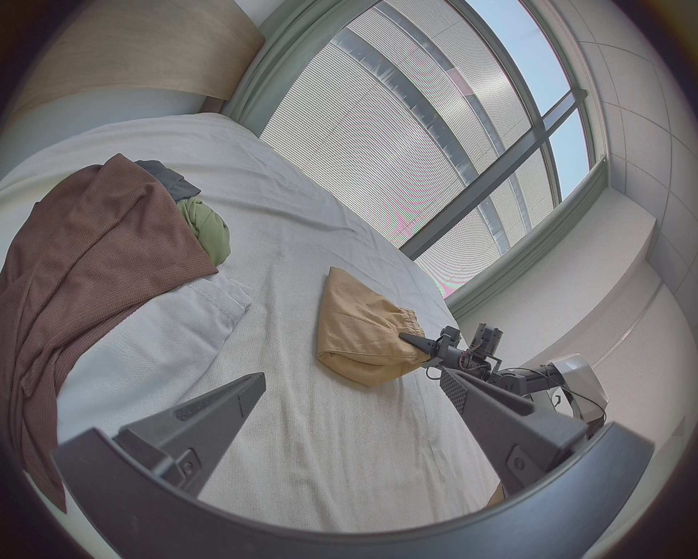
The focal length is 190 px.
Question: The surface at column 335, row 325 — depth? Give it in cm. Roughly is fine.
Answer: 32 centimetres.

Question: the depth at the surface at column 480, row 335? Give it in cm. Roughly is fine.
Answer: 33 centimetres.

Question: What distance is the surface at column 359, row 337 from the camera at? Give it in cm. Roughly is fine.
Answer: 33 centimetres.

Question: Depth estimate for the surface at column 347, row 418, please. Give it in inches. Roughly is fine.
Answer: 10 inches.

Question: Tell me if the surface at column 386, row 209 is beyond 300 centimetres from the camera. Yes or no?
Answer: No.

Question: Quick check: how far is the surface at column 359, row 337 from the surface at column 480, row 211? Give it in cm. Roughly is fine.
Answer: 154 centimetres.

